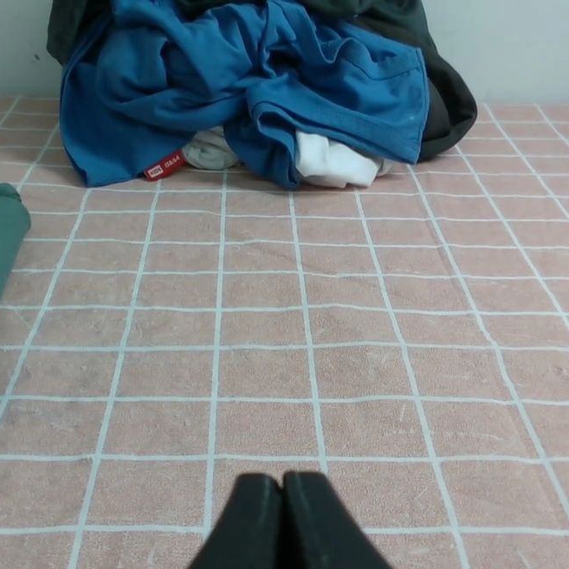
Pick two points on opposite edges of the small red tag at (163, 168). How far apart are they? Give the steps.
Real span ≈ 3.3 cm
Endpoints: (147, 179), (183, 156)
Span in pixels = sqrt((183 - 147)^2 + (179 - 156)^2) = 43 px
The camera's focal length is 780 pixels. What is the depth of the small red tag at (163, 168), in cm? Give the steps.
Distance = focal length * real span / span in pixels = 780 * 3.3 / 43 = 59.9 cm
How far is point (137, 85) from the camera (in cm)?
55.1
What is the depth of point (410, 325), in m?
0.431
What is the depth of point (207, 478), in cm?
32.8
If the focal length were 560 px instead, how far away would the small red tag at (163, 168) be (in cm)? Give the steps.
Distance = focal length * real span / span in pixels = 560 * 3.3 / 43 = 43.0 cm
